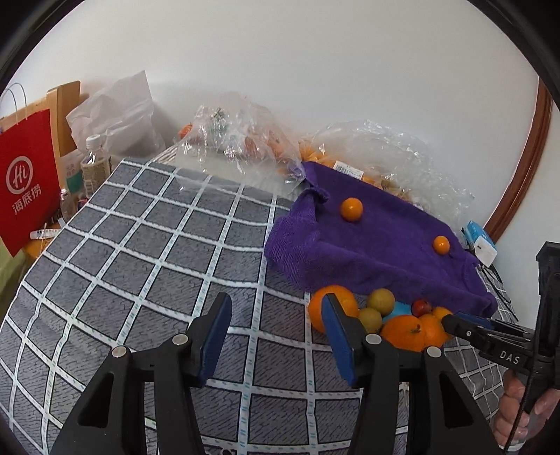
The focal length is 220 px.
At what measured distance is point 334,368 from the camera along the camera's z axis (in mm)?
131

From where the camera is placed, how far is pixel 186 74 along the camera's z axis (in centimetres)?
35.3

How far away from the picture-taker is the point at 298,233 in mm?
164

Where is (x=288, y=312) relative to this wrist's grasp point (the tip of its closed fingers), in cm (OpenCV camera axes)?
(0.9, 1.8, 2.9)

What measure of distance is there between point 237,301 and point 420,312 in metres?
0.18

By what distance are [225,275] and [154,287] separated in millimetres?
58

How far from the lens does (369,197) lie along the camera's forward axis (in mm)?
334

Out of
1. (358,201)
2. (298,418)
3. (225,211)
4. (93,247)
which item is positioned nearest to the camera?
(298,418)

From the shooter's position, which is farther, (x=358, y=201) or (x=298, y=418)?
(x=358, y=201)

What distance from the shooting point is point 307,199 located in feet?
0.72

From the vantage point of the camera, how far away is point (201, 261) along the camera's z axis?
0.17m

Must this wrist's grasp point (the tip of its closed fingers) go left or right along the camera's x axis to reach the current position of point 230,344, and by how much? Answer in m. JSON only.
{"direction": "left", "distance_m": 0.030}

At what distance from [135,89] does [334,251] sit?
1.461ft

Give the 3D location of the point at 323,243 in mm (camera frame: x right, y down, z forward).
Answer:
(36, 1, 165)

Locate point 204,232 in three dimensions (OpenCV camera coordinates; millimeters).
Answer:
(-68, -10, 195)

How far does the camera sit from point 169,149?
31.5 centimetres

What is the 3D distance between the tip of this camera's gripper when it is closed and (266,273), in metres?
0.05

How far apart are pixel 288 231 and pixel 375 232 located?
17.4 cm

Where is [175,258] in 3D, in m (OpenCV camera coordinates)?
(-0.083, 0.013, 0.163)

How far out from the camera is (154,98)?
387 millimetres

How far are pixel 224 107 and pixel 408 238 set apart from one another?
1.209ft

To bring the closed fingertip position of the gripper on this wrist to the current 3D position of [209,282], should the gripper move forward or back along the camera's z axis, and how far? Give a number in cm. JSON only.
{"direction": "forward", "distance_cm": 2.8}

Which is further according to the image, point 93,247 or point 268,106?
point 268,106

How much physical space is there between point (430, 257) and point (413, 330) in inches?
8.42

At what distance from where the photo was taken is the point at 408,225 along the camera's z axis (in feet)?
1.11

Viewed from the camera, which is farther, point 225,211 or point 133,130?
point 133,130

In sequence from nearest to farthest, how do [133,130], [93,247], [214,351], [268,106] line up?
1. [214,351]
2. [93,247]
3. [133,130]
4. [268,106]
